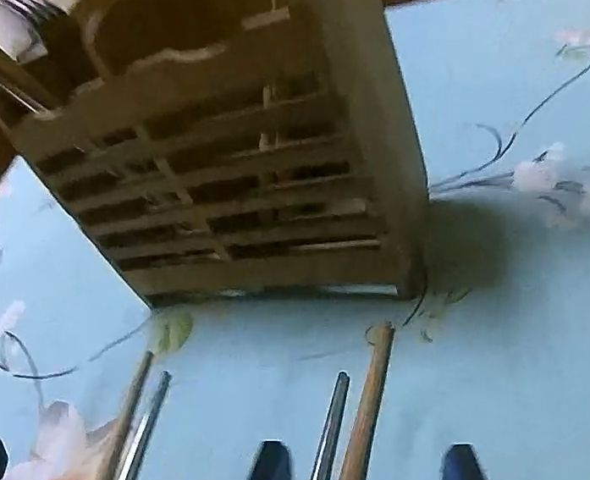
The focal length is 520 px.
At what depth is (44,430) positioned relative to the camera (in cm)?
22.5

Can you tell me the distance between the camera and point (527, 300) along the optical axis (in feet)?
0.563

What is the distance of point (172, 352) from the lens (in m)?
0.226

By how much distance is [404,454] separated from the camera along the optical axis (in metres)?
0.149

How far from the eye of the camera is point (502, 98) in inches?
10.77

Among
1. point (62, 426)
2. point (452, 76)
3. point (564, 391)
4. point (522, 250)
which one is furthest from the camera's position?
point (452, 76)

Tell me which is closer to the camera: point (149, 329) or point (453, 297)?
point (453, 297)

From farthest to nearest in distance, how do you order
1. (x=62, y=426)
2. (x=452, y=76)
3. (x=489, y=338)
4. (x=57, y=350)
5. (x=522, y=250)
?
(x=452, y=76) > (x=57, y=350) > (x=62, y=426) > (x=522, y=250) > (x=489, y=338)

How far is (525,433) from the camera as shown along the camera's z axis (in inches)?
5.38

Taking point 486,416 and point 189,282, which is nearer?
point 486,416

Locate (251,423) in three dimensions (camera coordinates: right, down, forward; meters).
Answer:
(-0.017, 0.066, 0.181)

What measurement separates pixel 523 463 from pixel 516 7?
0.370 metres

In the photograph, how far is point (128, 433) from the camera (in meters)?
0.202

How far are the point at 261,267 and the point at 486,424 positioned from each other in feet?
0.354

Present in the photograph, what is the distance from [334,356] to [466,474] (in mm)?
95

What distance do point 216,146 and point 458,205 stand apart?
11.1 centimetres

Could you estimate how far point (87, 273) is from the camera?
311 mm

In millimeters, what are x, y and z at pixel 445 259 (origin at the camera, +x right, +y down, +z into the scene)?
(60, 7, 202)

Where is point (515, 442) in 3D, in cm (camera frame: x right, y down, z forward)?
(6.5, 5.9, 13.6)

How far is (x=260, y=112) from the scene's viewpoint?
0.517ft

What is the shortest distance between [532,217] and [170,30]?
0.524ft

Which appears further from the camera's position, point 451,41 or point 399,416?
point 451,41

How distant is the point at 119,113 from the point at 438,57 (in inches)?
9.57
